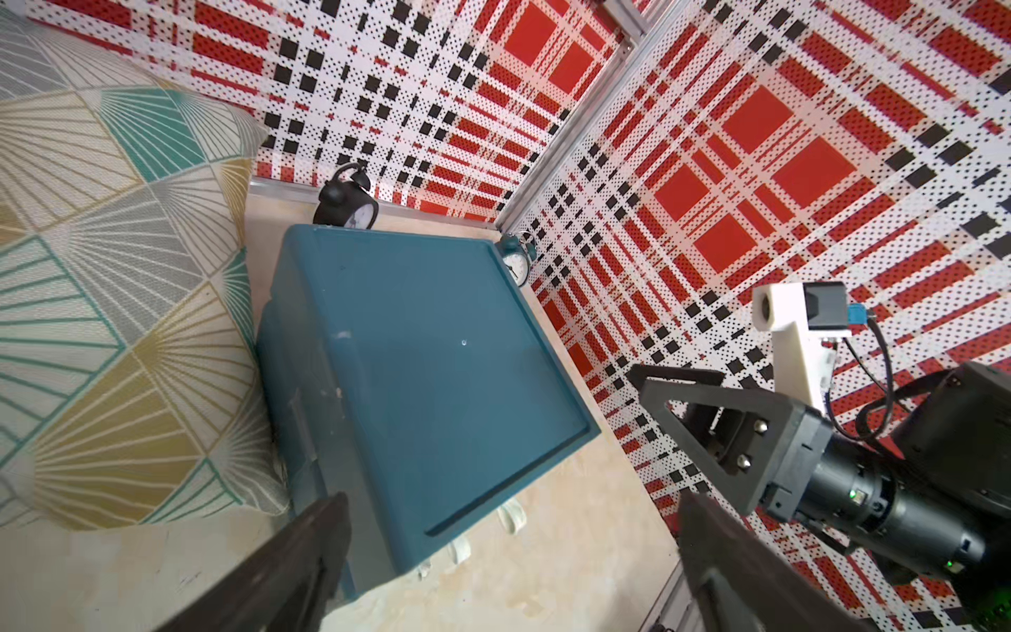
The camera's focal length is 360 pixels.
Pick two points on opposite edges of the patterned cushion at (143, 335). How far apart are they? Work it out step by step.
True span: about 34.2 cm
Opposite edges: (143, 71), (143, 522)
Span in the image = 522 - 71 = 451 px
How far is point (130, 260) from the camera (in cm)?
23.1
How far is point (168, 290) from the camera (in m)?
0.242
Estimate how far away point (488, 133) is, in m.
0.696
